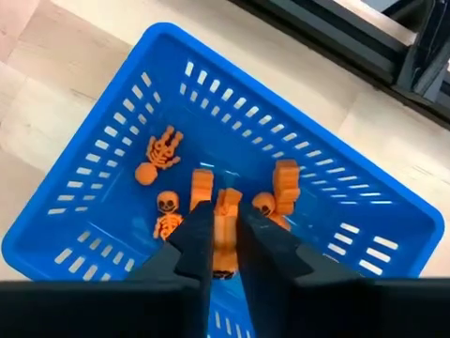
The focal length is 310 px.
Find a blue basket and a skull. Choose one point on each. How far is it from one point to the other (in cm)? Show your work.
Blue basket: at (78, 238), depth ≈ 15.7 cm
Skull: at (263, 201), depth ≈ 17.2 cm
Offset in the image plane ≈ 10.0 cm
Depth offset = 17.2 − 15.7 = 1.5 cm
Distance = √(offset in the image plane² + depth offset²) = √(10.0² + 1.5²) = 10.1 cm
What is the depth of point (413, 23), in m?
0.19
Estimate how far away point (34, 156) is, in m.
0.18
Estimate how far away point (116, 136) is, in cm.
14.8
